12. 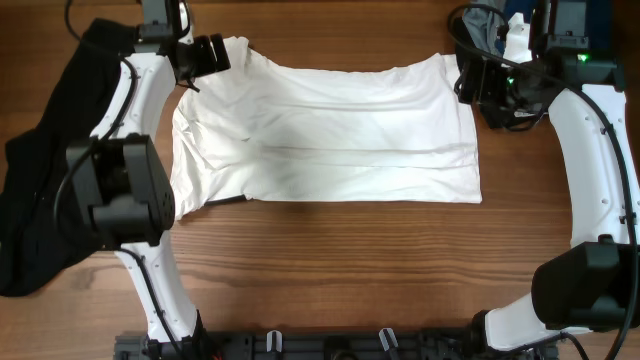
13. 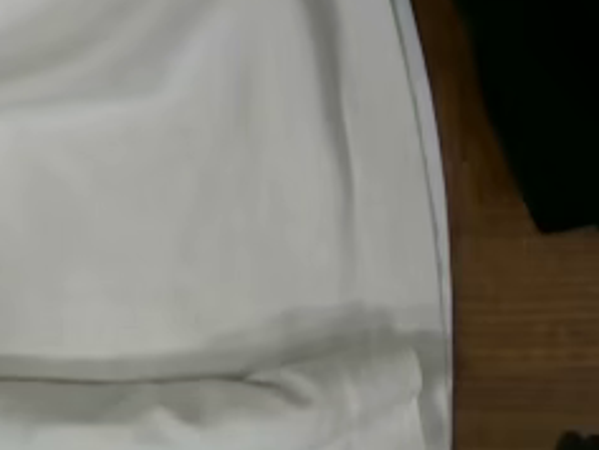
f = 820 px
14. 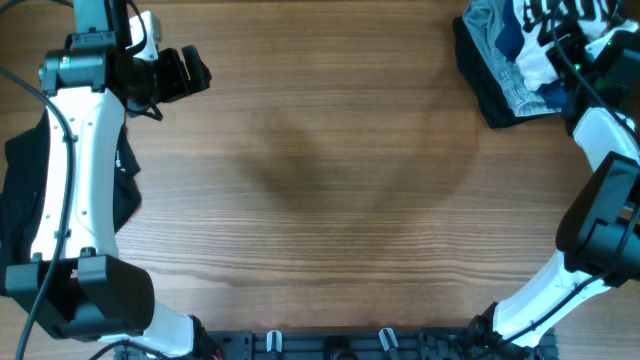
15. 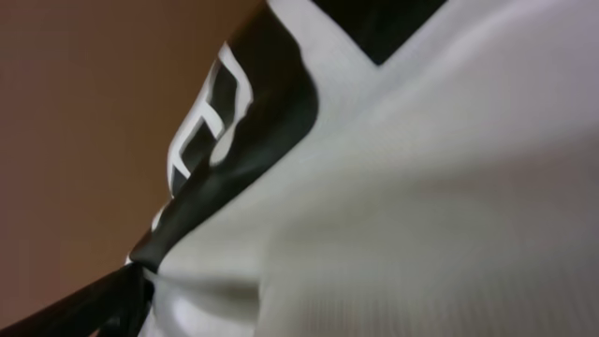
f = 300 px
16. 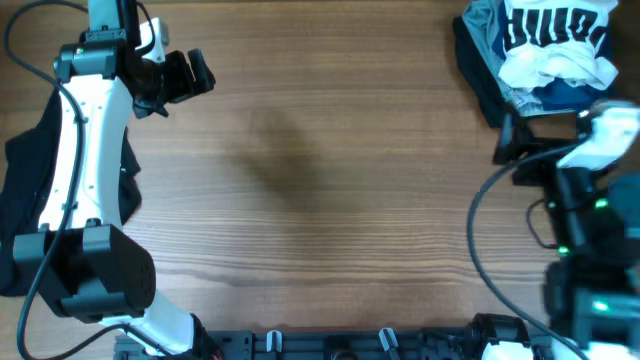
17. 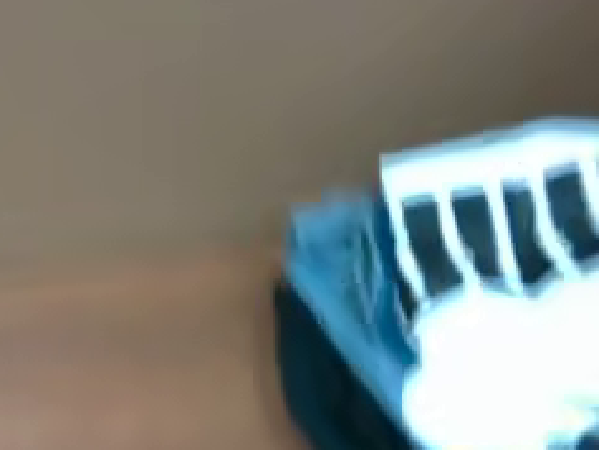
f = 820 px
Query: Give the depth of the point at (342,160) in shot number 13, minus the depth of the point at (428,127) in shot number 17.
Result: -326 millimetres.
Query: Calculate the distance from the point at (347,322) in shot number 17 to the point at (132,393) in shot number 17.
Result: 161 millimetres.
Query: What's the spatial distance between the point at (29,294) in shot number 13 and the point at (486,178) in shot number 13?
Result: 167 millimetres.
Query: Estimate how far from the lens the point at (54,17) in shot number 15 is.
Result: 186 millimetres.
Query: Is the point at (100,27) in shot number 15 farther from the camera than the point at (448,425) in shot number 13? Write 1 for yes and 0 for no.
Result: 0
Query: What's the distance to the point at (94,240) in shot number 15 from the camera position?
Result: 313 millimetres.
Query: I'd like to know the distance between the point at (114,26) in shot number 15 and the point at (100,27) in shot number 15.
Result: 8 millimetres.
